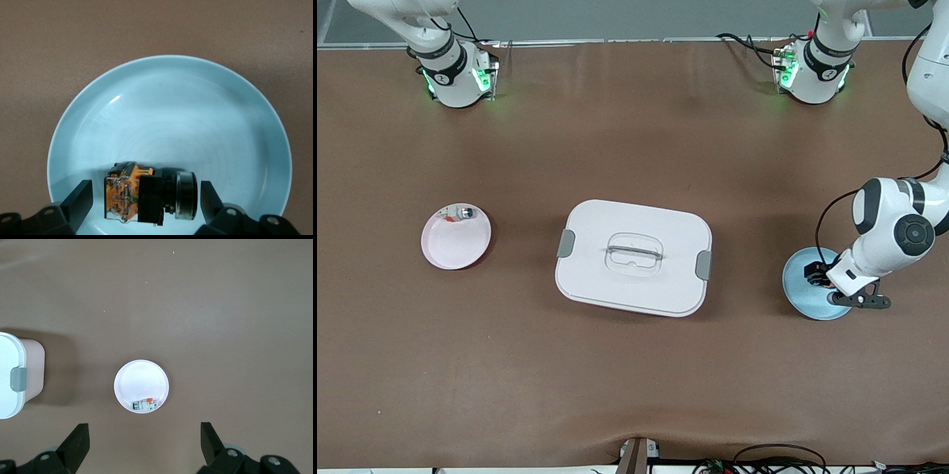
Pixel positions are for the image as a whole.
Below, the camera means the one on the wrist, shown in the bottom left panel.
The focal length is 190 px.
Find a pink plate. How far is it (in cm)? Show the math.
Pixel: (142, 383)
Opposite edges: (114, 386), (168, 386)
Size in the image = 168 − 114 = 54 px
Physical size ≈ 18.3 cm
Depth = focal length × physical size / size in the image = 190 × 18.3 / 54 = 64.4 cm
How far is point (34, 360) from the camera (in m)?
0.563
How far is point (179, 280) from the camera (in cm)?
61.1
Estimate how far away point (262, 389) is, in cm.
64.3
